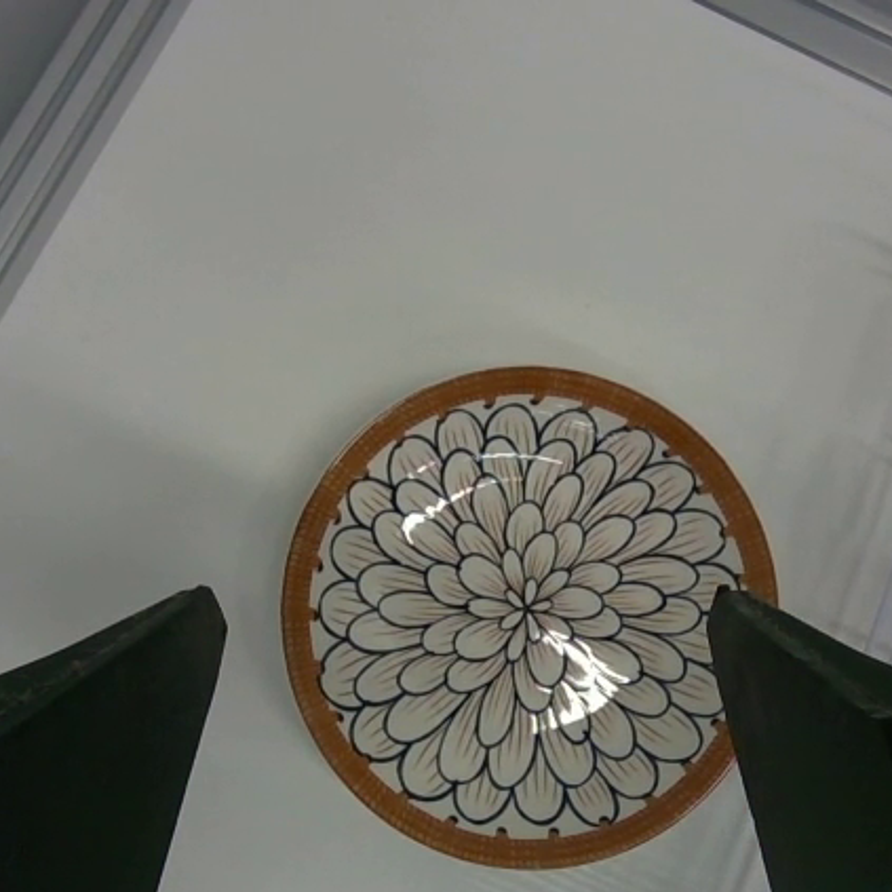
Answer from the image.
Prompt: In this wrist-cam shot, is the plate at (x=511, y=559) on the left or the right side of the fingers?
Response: right

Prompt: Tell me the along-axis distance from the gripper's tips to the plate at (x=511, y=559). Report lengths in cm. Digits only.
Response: 13.3

